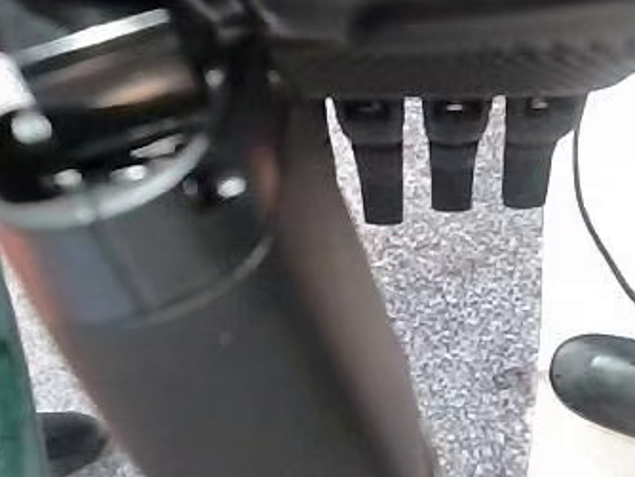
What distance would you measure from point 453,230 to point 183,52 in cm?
47.7

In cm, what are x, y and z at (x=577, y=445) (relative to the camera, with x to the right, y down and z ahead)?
(21.8, 17.5, 45.1)

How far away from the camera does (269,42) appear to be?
64mm

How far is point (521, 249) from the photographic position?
495mm

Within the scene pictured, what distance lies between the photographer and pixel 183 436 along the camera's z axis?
0.237ft

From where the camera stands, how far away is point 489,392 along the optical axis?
481 millimetres

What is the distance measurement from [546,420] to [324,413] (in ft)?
1.496

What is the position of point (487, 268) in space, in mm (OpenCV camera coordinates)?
(154, 27, 501)

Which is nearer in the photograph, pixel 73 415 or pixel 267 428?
pixel 267 428

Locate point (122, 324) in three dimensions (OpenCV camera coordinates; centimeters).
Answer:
(-2.0, 0.9, 6.4)

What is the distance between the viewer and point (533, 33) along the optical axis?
0.196 ft

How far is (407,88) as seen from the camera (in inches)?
2.90

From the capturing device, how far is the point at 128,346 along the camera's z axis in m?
0.066

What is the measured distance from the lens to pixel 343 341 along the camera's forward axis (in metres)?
0.073

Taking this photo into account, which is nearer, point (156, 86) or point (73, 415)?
point (156, 86)

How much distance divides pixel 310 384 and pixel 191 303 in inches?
0.71

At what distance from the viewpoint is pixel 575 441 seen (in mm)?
452

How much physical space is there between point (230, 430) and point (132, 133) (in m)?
0.036

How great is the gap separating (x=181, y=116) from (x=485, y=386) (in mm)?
474

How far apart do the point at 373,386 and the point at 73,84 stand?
0.165 feet
